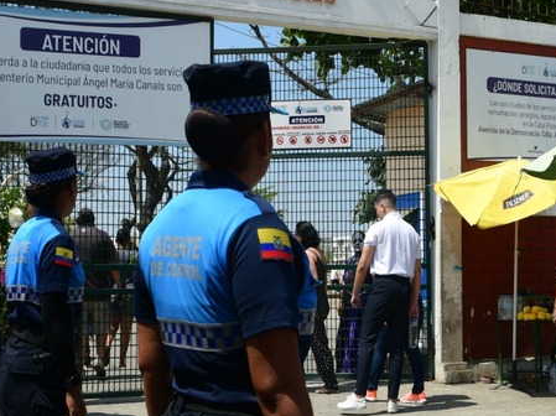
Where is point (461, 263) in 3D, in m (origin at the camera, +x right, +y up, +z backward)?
(2.08, -0.63, -10.46)

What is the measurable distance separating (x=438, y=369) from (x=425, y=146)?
2.53m

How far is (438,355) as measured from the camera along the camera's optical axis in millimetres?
10348

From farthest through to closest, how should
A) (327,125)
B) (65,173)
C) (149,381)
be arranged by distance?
(327,125)
(65,173)
(149,381)

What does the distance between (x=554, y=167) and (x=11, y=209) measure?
506 cm

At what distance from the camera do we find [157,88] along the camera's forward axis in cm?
966

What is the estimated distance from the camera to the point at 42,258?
13.4 ft

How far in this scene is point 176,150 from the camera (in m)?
9.73

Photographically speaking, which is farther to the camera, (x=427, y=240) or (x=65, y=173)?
(x=427, y=240)

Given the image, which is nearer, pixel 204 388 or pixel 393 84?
pixel 204 388

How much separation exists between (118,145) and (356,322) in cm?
316

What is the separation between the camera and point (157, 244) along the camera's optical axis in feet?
7.93

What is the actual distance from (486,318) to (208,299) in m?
8.87

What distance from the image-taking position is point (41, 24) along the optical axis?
366 inches

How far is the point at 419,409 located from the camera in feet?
28.6

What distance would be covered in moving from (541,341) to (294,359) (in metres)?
9.29

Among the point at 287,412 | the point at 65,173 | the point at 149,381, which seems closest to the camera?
the point at 287,412

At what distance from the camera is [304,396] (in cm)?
217

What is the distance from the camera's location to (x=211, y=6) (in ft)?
32.1

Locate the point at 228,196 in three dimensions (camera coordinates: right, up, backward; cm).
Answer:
(-12, 3, -231)

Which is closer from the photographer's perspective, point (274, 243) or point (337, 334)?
point (274, 243)

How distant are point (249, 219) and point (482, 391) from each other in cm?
812

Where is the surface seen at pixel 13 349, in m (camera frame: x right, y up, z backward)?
(-1.14, -0.61, -4.13)
